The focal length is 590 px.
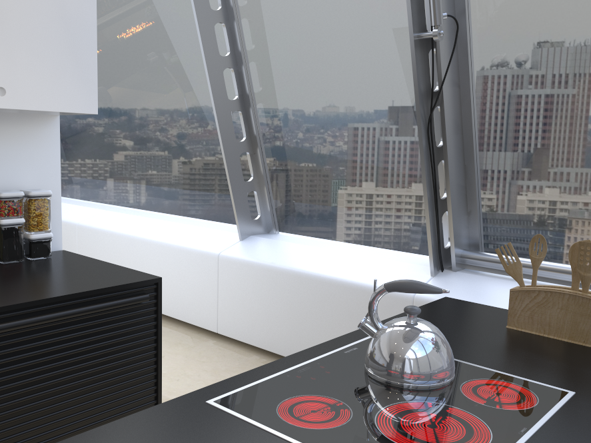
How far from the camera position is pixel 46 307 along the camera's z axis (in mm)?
2044

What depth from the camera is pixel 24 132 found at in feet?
8.93

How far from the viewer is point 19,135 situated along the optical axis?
2.71m

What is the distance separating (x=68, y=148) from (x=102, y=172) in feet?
1.90

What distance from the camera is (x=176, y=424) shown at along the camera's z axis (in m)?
1.17

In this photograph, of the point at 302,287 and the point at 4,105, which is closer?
the point at 4,105

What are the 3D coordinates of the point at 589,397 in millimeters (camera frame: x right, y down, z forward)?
(670, 401, 1369)

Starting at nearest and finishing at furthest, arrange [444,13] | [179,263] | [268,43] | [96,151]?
[444,13] < [268,43] < [179,263] < [96,151]

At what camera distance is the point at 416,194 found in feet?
11.6

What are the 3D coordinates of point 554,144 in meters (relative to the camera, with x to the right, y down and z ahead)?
(1.27, -0.38, 2.92)

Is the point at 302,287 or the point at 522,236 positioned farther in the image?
the point at 302,287

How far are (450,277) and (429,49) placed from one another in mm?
1213

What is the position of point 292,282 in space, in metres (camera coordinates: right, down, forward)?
(-0.02, 0.38, 3.70)

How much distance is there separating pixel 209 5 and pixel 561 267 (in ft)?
8.63

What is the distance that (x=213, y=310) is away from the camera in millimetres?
4221

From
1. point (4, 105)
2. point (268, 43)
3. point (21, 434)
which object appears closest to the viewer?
point (21, 434)

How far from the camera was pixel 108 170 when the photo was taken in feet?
18.8

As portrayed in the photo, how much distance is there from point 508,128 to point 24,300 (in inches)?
93.9

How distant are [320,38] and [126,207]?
9.81 feet

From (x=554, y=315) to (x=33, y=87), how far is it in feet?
6.93

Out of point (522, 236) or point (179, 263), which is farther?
point (179, 263)

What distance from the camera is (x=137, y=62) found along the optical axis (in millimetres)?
4817

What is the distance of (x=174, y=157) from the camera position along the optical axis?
4.95 meters
